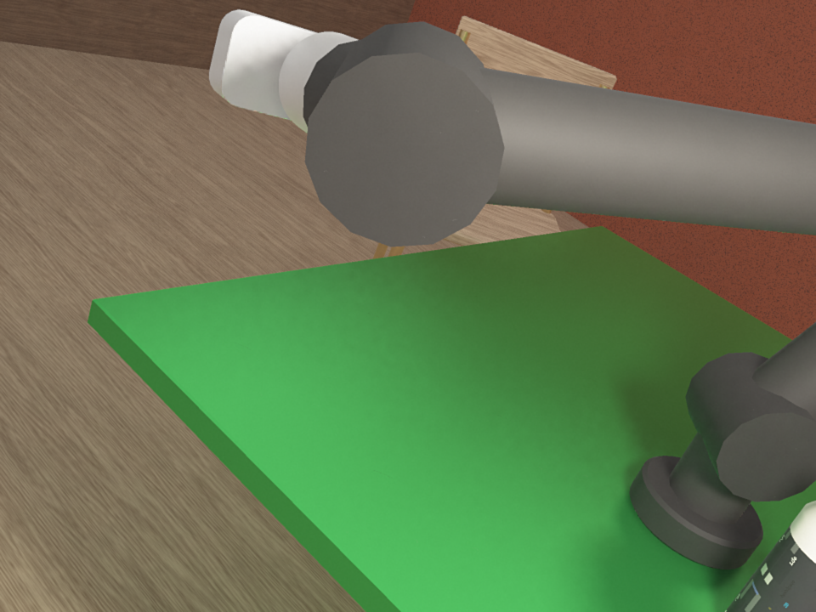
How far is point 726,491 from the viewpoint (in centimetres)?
76.6

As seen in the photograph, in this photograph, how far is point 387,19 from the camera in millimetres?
4514

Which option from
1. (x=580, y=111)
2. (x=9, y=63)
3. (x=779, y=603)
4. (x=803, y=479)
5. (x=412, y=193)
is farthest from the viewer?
(x=9, y=63)

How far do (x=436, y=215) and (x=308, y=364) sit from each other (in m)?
0.444

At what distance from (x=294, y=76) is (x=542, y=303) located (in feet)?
2.417

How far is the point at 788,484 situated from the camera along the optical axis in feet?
2.428

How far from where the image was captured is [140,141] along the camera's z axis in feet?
9.475

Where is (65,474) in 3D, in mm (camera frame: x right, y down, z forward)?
(-603, 296, 1459)

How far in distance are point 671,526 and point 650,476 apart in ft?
0.182

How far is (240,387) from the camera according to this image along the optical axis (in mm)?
758

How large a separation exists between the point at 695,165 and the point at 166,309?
53.8 cm

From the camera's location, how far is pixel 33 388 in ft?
5.310

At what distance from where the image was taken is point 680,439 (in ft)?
3.212

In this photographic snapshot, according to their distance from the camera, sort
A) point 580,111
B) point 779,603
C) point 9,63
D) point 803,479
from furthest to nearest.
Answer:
point 9,63, point 803,479, point 779,603, point 580,111

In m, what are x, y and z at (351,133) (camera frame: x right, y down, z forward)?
(-0.027, -0.083, 0.399)

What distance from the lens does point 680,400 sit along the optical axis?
3.520 ft

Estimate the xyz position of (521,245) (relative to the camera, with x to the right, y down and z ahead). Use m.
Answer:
(0.188, -0.101, 1.375)

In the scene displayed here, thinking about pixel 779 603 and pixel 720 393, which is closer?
pixel 779 603

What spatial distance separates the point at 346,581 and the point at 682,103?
414 mm

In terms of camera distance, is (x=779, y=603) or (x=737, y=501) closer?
(x=779, y=603)

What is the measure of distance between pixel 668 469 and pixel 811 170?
0.402 metres

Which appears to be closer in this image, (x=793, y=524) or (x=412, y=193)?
(x=412, y=193)

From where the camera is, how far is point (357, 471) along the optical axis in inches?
28.10
